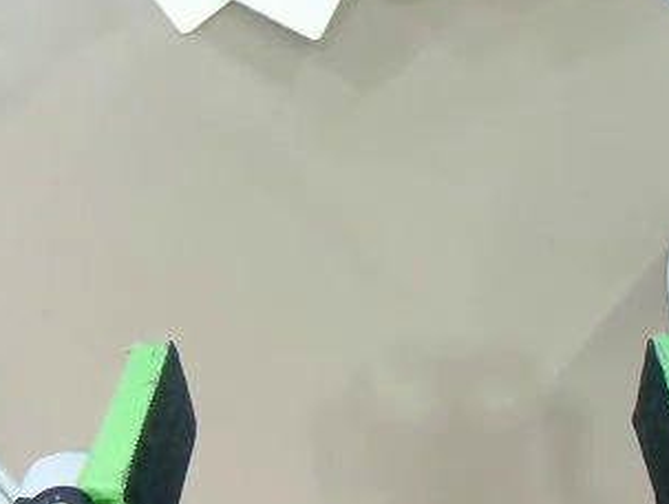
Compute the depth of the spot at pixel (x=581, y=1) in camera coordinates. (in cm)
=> It's roughly 55.3 cm from the lens.
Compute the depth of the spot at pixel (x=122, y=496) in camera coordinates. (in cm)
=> It's roughly 10.9 cm from the lens.
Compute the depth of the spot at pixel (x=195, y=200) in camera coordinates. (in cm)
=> It's roughly 56.7 cm from the lens.
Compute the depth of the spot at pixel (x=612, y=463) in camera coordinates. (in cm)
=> It's roughly 49.2 cm from the lens.
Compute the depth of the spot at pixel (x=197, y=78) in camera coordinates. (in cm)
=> It's roughly 58.5 cm from the lens.
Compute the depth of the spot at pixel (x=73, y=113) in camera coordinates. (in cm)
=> It's roughly 59.6 cm from the lens.
